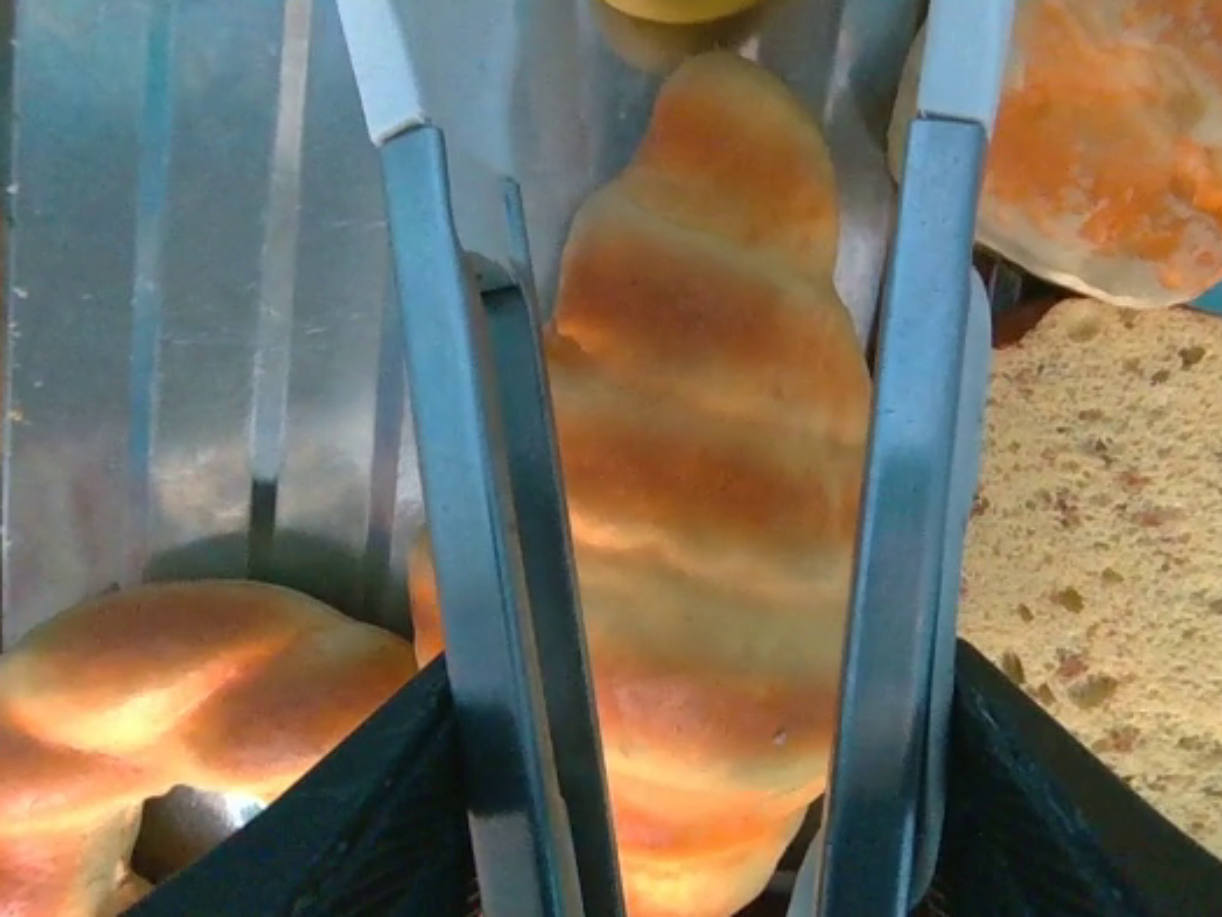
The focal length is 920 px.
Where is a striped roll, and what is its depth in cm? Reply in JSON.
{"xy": [693, 453], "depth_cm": 12.2}
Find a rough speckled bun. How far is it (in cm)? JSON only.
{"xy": [1206, 617], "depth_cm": 14.3}
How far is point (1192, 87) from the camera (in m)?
0.115
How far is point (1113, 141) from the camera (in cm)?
12.0
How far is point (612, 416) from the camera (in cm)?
12.4
